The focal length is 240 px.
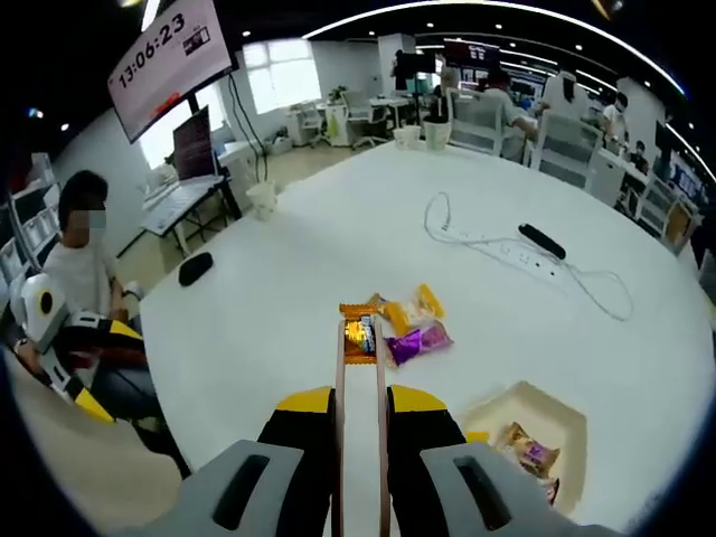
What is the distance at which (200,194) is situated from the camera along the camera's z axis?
0.543m

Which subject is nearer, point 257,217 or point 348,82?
point 257,217

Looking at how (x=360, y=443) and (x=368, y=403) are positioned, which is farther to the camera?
(x=368, y=403)

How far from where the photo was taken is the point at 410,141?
0.791 meters

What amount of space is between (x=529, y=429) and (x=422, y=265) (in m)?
0.294

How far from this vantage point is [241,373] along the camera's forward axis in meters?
0.282

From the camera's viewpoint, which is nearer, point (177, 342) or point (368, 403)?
point (368, 403)

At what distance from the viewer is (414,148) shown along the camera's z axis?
0.809 m

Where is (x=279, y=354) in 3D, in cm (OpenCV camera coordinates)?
(-11.2, 10.6, 29.9)

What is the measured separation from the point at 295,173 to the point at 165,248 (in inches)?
76.23

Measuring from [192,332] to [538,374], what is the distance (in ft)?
1.779

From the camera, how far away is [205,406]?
0.245 meters

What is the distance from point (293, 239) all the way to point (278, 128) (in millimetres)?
4686

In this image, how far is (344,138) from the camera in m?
3.255

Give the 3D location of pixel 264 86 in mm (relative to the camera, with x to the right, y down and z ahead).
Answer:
(-1877, -3701, 3210)

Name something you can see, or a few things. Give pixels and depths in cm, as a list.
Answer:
- white worktop [280,291]: 38.1 cm
- container [526,420]: 18.2 cm

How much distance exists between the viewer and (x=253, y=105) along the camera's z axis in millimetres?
3293

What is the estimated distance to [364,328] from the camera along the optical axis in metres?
0.147
